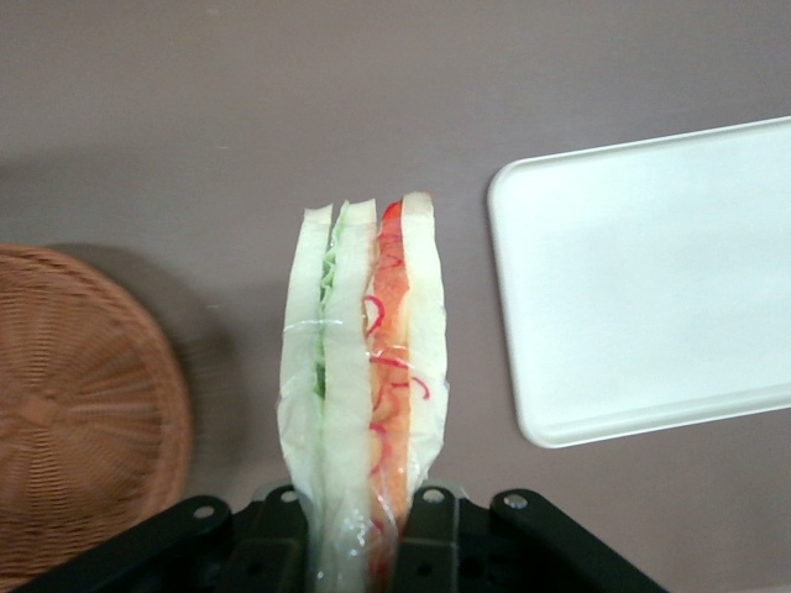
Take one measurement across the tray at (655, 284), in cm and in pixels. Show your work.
Real span ≈ 26.8 cm
Edge pixels: (633, 143), (679, 425)
Apparent span = √((679 − 633)² + (425 − 143)²) = 286 px
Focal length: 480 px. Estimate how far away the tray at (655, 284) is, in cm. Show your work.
Distance = focal length × real span ÷ apparent span = 480 × 26.8 ÷ 286 = 45.0 cm
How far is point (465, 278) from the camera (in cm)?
43.7
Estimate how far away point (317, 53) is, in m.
0.413
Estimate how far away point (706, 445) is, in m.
0.459
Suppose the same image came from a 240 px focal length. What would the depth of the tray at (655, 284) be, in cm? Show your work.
Distance = focal length × real span ÷ apparent span = 240 × 26.8 ÷ 286 = 22.5 cm
